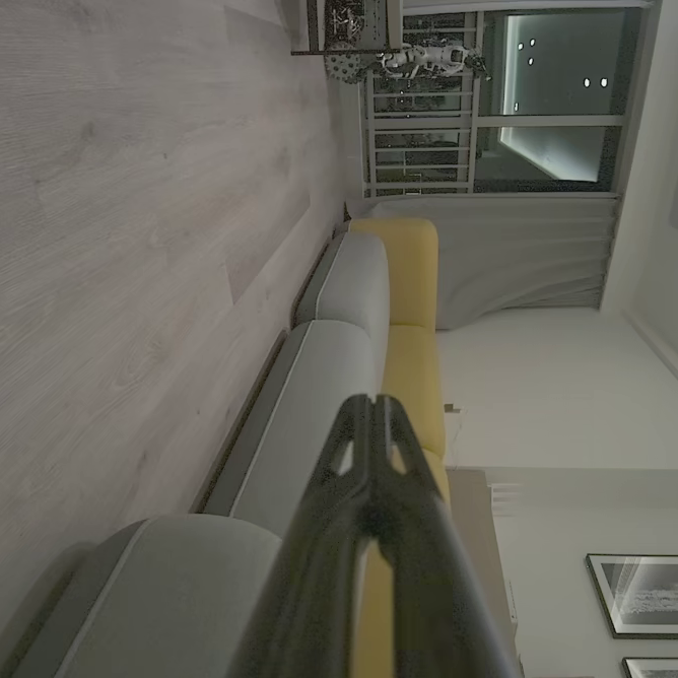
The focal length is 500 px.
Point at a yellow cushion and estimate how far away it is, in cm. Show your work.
Pixel: (408, 234)
Edge pixels: (393, 218), (393, 324)
Size in pixels = 324 - 218 = 106 px
Actual size ≈ 65.8 cm
Distance from the camera = focal length · actual size / size in pixels = 500 · 65.8 / 106 = 310.4 cm
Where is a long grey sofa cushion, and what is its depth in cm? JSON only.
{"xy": [344, 295], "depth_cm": 210.4}
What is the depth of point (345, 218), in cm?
363.0
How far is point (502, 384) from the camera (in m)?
3.221
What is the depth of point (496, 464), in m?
2.563
